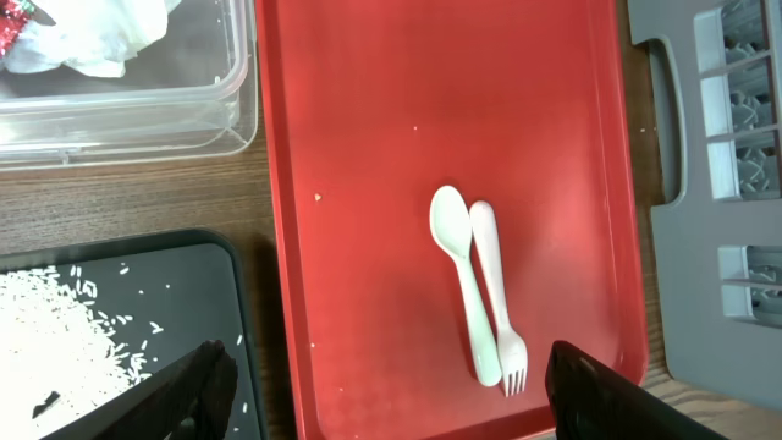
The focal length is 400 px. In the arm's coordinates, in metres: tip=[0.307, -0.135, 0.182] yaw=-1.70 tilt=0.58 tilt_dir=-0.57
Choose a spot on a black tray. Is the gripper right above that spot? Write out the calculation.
Black tray: pixel (186, 260)
Where the gripper would land: (318, 284)
Gap right in the image: about -0.086 m
Gap up in the image: about 0.016 m
Image right, in the arm's axes = (cos(yaw), sin(yaw)) = (cos(-1.70), sin(-1.70)) = (-0.129, -0.992)
Image up, in the arm's axes = (-sin(yaw), cos(yaw)) = (0.992, -0.129)
Move = gap right * image right + gap up * image up = -0.086 * (-0.129, -0.992) + 0.016 * (0.992, -0.129) = (0.027, 0.083) m
New position = tip + move = (0.307, -0.135) + (0.027, 0.083) = (0.334, -0.052) m
Length of the move = sqrt(0.027^2 + 0.083^2) = 0.087 m
Lined up (within 0.02 m)? 0.087 >= 0.02, so no
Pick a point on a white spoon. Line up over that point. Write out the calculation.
White spoon: pixel (449, 215)
Where the gripper would land: (318, 284)
Gap right in the image: about 0.094 m
Gap up in the image: about 0.050 m
Image right, in the arm's axes = (cos(yaw), sin(yaw)) = (cos(-1.70), sin(-1.70)) = (-0.129, -0.992)
Image up, in the arm's axes = (-sin(yaw), cos(yaw)) = (0.992, -0.129)
Move = gap right * image right + gap up * image up = 0.094 * (-0.129, -0.992) + 0.050 * (0.992, -0.129) = (0.037, -0.100) m
New position = tip + move = (0.307, -0.135) + (0.037, -0.100) = (0.344, -0.235) m
Length of the move = sqrt(0.037^2 + (-0.100)^2) = 0.107 m
Lined up to begin with (within 0.02 m)? 0.107 >= 0.02, so no
